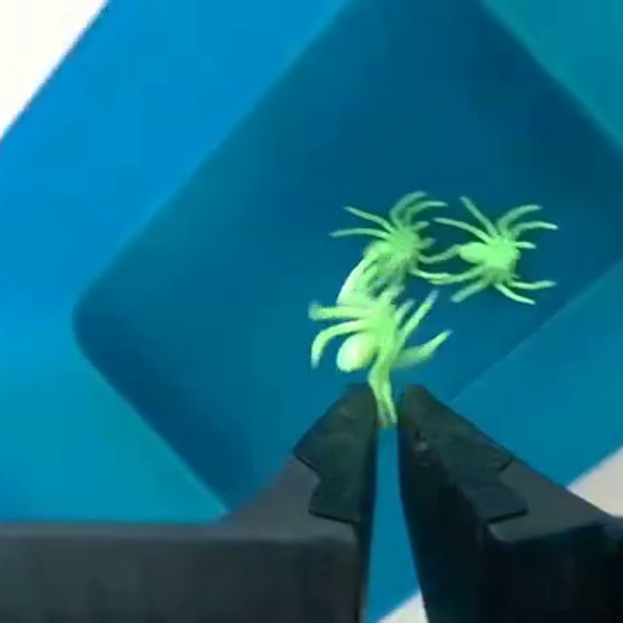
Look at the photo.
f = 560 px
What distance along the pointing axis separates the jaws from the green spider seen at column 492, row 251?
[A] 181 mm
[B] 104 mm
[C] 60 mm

[C] 60 mm

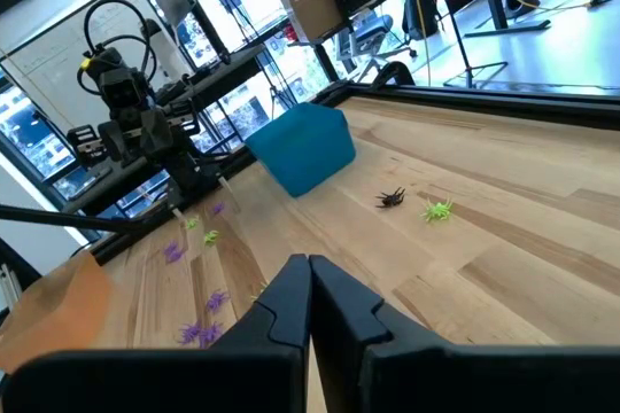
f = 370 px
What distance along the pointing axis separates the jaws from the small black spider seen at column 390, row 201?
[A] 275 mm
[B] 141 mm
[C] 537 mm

[A] 275 mm

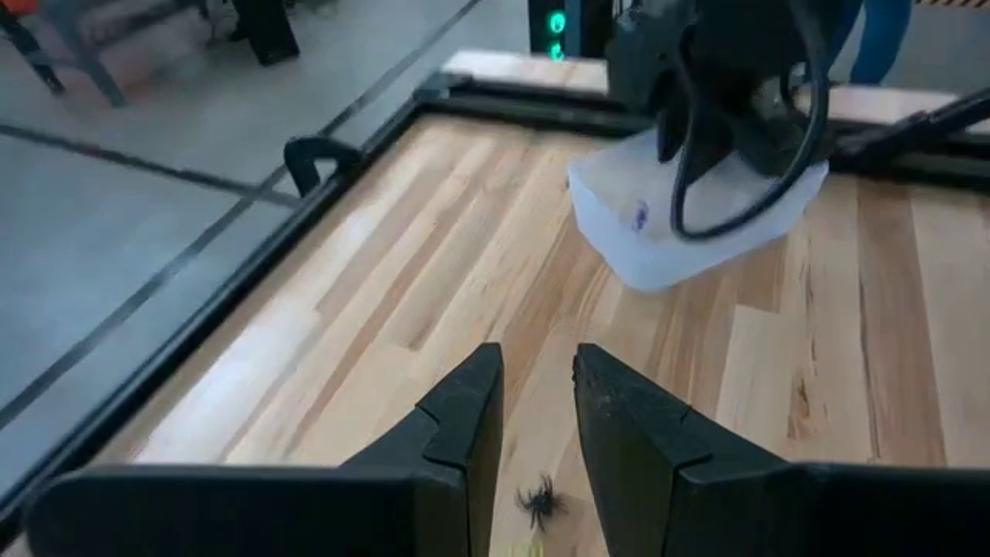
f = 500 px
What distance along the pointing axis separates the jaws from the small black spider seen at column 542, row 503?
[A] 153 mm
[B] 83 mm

[A] 153 mm

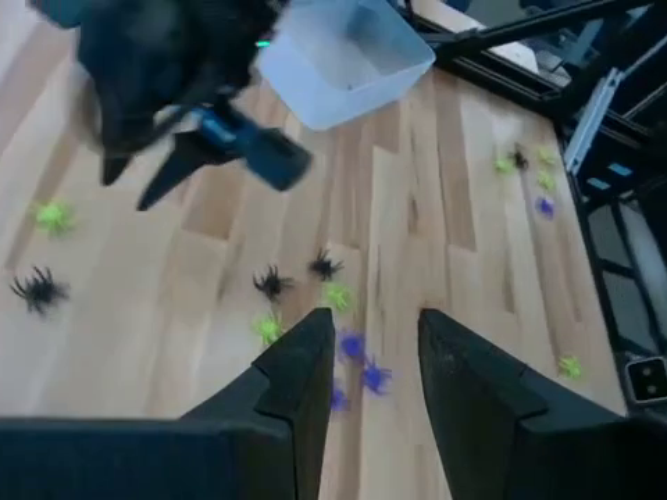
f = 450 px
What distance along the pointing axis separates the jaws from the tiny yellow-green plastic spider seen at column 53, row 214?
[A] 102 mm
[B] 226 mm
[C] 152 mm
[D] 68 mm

[B] 226 mm

